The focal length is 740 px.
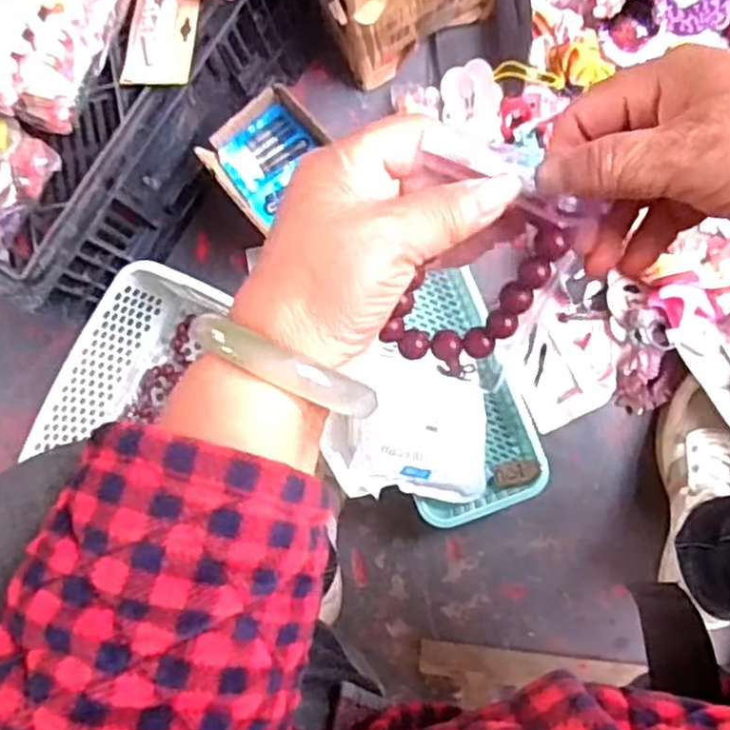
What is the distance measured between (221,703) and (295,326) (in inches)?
5.09

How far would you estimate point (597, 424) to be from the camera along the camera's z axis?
2.382ft

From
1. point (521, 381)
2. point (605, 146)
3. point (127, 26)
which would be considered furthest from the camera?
point (521, 381)

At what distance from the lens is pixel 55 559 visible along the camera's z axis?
0.815ft

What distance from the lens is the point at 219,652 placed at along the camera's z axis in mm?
243

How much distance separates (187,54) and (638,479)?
569 mm

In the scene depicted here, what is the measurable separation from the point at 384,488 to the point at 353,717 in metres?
0.288

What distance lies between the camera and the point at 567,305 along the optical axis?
72.8cm

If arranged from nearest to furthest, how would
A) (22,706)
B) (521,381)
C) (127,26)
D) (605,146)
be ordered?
(22,706)
(605,146)
(127,26)
(521,381)

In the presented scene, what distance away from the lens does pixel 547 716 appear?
0.789ft

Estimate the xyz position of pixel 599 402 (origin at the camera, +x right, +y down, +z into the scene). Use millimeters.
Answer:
(227, 37, 701)

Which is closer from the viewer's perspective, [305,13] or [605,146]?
[605,146]

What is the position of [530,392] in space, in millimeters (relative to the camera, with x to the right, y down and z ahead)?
(162, 28, 708)

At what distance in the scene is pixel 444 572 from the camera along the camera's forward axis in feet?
2.434

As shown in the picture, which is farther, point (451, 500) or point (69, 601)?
point (451, 500)

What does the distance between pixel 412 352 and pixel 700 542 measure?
389mm

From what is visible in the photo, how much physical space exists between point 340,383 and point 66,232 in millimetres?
447

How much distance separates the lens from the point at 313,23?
0.744 metres

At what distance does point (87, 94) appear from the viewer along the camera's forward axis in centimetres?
62.9

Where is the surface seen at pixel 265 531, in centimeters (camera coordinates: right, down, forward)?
(-3.3, 5.7, 24.9)

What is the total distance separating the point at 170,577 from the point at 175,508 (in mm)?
22

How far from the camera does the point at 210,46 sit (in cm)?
64.3

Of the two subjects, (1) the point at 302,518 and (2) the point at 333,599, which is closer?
(1) the point at 302,518
